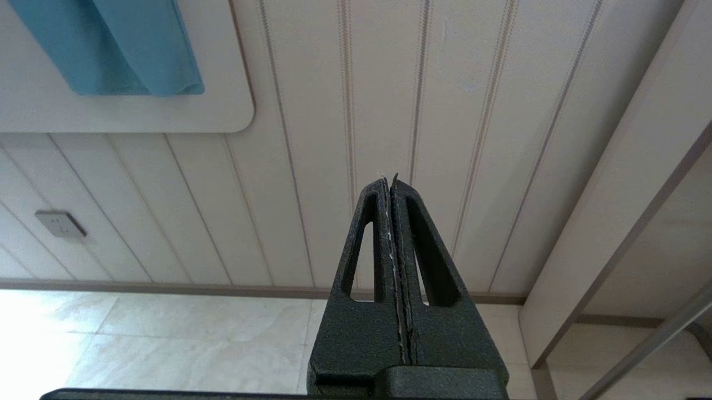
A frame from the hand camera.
what is distance of the surface at (108,205) to the camera
(Unit: inches) Roughly is fine. Write numbers in words.
Thirty-two inches

Estimate how far the surface at (108,205) lies from the surface at (505,259) in the physical scene. (Unit: inches) Roughly is fine. Write numbers in words.
Thirty-seven inches

does the camera sit more than 90 inches from the surface at (256,274)
Answer yes or no.
No

depth of the surface at (8,301)
(Unit: inches) Roughly is fine. Write numbers in words.
Forty-three inches

Tell me the distance from the viewpoint to the surface at (436,55). (Unit: inches) Roughly is fine. Write numbers in words.
Twenty-two inches

the depth at the surface at (647,319) in inches? Roughly is fine. Write numbers in words.
Thirty-eight inches

Distance, the surface at (256,274) to the surface at (552,105) in inches? Roughly is fine. Write numbers in words.
Thirty-one inches

Depth estimate for the surface at (505,259), please. (Unit: inches) Roughly is fine. Write numbers in words.
Thirty-four inches

